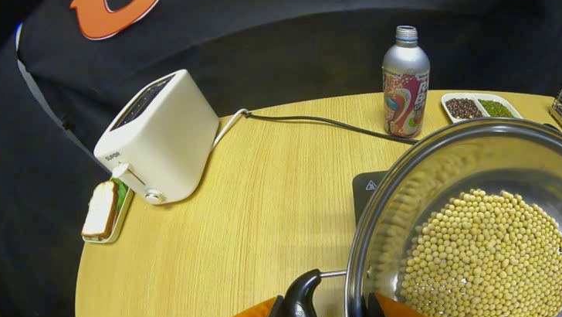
Prompt: the camera and the steel pot at [489, 253] less than 0.1 meters apart?
Response: Nope

Prompt: the camera and the white toaster at [158, 137] less than 0.5 meters apart?
Response: Yep

Prompt: the camera and pixel [272, 308] less than 0.046 meters apart?
Response: Nope

Prompt: the camera and pixel [194, 132] less than 0.2 meters apart?
Response: Nope

Prompt: the camera and pixel [224, 213] less than 0.54 meters apart?
Response: Yep

Prompt: the camera and pixel [144, 288] less than 0.6 meters apart?
Response: Yep

